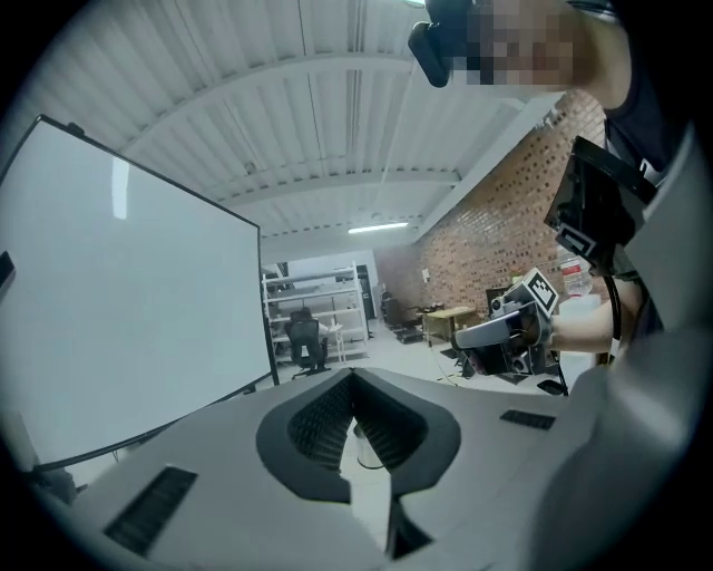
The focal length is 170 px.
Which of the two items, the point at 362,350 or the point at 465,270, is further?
the point at 362,350

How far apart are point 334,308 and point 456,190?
421.1 centimetres

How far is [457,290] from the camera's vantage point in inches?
111.48

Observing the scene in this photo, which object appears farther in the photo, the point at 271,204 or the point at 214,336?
the point at 271,204

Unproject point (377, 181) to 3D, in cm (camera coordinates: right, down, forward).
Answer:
(36.9, -138.2, 217.8)

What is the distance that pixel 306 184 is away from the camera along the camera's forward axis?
2.143 metres

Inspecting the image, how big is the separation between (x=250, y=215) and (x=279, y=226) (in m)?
0.715

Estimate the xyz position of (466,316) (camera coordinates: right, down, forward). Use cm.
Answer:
(206.4, 67.5, 263.8)

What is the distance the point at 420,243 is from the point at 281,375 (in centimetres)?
425.1

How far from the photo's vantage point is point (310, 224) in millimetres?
3519

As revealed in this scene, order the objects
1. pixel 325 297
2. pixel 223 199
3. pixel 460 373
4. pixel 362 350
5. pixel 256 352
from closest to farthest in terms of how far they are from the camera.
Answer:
pixel 256 352
pixel 460 373
pixel 223 199
pixel 362 350
pixel 325 297

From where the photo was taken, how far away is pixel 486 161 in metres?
1.587

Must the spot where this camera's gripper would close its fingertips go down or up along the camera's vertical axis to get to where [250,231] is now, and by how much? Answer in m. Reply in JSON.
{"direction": "up", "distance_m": 0.336}

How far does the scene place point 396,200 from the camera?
3002 mm

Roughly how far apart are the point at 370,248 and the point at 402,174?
217.3cm

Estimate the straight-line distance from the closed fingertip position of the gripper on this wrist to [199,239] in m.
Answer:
0.837

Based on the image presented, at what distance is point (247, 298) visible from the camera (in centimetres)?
81.4

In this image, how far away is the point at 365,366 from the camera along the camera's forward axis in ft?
9.176

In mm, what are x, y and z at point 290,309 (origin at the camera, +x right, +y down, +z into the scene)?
(-1699, 863, 4503)

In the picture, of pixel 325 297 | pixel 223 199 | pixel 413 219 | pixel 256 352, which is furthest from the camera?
pixel 325 297

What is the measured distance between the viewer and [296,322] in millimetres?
2330

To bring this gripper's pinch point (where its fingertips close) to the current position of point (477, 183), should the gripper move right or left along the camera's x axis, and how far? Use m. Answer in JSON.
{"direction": "right", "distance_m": 1.786}

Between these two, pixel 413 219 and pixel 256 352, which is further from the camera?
pixel 413 219

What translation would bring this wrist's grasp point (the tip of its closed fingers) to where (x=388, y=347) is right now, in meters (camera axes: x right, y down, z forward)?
(0.863, 1.563, 3.622)

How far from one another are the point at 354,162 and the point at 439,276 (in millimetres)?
2774

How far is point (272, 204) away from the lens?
2.563m

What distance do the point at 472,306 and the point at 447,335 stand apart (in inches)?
44.25
